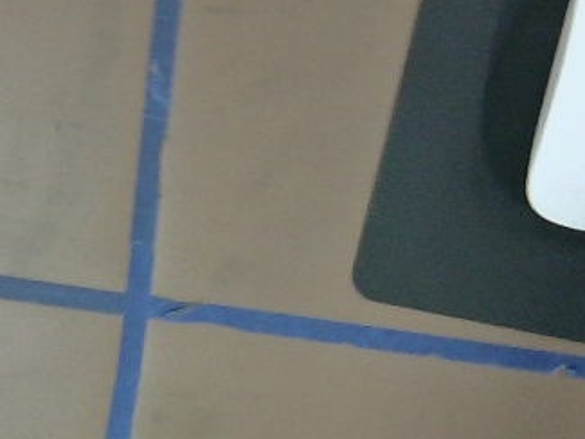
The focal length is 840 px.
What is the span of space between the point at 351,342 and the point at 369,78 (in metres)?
0.107

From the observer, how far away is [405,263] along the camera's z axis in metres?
0.336

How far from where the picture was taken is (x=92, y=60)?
30.7cm

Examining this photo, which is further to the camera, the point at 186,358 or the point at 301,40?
the point at 186,358

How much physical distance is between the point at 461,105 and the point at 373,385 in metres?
0.120

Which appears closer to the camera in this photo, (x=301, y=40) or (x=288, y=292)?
(x=301, y=40)

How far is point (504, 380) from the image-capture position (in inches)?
13.91

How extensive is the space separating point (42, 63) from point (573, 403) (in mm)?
255

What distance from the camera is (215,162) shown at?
32.0 cm

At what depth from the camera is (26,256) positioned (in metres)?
0.325

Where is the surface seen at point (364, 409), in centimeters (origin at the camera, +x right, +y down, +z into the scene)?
(3.0, 7.9, 35.2)

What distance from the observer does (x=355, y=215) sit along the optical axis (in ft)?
1.082

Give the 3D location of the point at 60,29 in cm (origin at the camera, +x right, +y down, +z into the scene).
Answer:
(-8.5, -7.0, 30.3)

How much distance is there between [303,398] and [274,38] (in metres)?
0.147

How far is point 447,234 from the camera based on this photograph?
334 millimetres

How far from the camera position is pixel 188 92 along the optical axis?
31.3cm

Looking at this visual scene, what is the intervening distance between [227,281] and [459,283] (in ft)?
0.304

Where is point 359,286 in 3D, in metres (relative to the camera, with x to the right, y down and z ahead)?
(0.026, 0.027, 0.337)

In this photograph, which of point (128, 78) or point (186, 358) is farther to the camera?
point (186, 358)

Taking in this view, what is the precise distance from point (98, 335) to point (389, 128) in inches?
5.60

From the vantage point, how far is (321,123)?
12.57 inches
